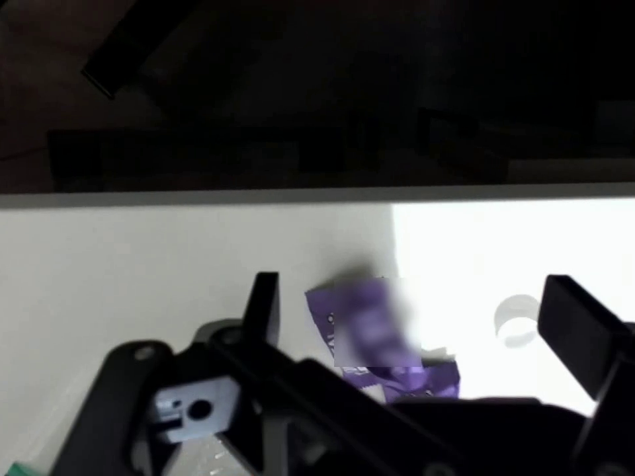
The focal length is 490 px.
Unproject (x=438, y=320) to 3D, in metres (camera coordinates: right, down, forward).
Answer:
(0.073, 0.050, 0.291)

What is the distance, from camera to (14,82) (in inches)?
43.03

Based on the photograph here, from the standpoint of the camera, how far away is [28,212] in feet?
0.85

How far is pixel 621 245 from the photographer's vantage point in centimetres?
28.3

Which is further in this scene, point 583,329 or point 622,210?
point 622,210

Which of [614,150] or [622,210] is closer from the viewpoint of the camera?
[622,210]

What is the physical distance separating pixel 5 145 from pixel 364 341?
1.18 m

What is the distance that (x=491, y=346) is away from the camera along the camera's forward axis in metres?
0.30

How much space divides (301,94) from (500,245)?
3.060 ft

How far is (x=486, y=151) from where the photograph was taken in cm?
35.7

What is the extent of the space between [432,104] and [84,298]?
1.02 meters

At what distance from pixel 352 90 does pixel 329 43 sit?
11.5 cm

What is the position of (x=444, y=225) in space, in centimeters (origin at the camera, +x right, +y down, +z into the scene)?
(7.1, -0.7, 27.3)

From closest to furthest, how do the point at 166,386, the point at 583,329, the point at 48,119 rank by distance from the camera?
1. the point at 166,386
2. the point at 583,329
3. the point at 48,119

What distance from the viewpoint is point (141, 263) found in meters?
0.27

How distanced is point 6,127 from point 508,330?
1.21 metres

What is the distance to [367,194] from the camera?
0.28 m

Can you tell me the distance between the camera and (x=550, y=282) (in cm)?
15.4

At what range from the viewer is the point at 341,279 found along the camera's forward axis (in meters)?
0.28

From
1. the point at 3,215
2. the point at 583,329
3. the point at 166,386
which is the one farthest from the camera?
the point at 3,215

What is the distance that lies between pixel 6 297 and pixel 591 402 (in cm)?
36.4

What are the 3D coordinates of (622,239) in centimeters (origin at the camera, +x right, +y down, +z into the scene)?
(17.7, 0.1, 28.2)

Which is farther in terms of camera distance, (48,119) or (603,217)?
(48,119)
